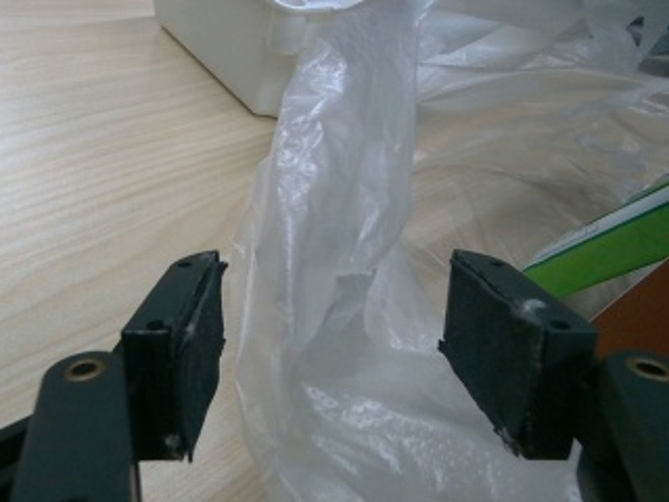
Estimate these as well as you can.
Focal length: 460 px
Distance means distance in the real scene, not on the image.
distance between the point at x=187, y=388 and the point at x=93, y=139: 8.6 inches
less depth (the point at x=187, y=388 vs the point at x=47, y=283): The point at x=187, y=388
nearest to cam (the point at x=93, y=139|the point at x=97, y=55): The point at x=93, y=139
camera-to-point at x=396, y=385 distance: 7.2 inches
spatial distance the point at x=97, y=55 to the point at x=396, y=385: 11.4 inches
